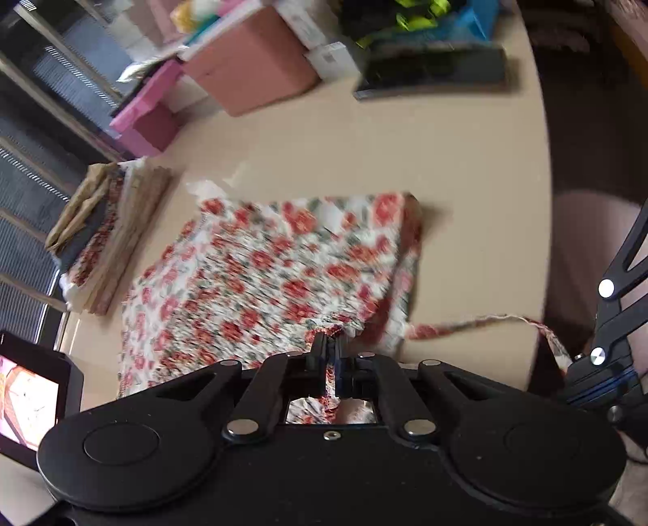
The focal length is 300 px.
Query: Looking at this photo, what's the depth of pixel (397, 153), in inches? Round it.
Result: 9
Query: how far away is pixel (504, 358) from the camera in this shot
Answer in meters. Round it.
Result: 0.14
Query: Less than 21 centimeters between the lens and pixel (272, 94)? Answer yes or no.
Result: No
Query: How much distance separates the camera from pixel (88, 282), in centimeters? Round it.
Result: 35
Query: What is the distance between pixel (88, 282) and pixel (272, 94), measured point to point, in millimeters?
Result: 388
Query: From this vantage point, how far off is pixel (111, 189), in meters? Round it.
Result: 0.37
